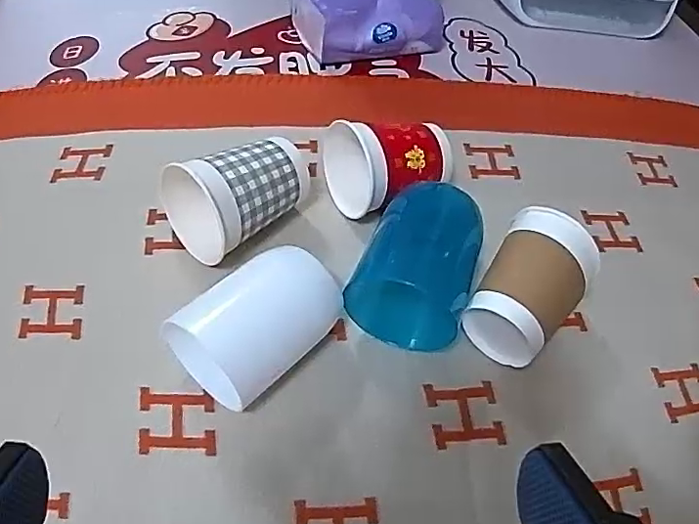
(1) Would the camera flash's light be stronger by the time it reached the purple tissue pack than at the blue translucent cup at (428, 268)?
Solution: no
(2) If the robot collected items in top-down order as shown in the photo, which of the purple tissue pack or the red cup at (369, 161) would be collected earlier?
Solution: the purple tissue pack
